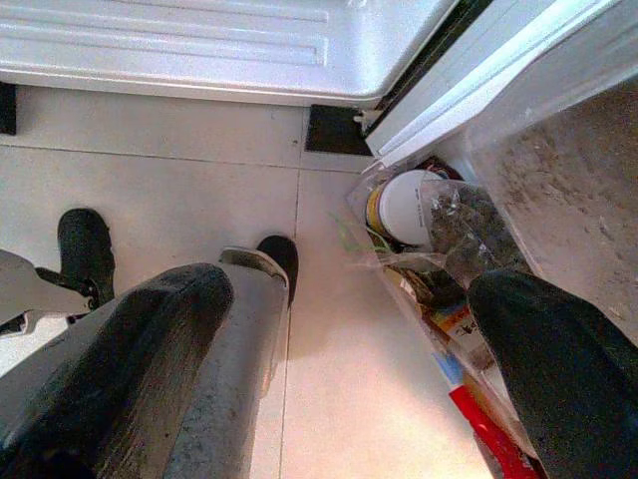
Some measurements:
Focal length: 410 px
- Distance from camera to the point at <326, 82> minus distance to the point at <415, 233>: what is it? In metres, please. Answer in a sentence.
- The distance from the camera to the point at <326, 82> exceeds that to the point at <415, 233> by 0.133 m.
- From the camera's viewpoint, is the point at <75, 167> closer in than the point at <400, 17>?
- no
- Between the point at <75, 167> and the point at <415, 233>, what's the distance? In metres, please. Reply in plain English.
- Straight-line distance, the point at <75, 167> to the point at <415, 233>: 0.500 m.
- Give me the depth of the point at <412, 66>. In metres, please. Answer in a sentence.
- The point at <412, 66> lies at roughly 0.421 m from the camera.
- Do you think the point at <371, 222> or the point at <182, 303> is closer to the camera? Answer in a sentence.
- Of the point at <371, 222> and the point at <182, 303>, the camera is closer to the point at <182, 303>.
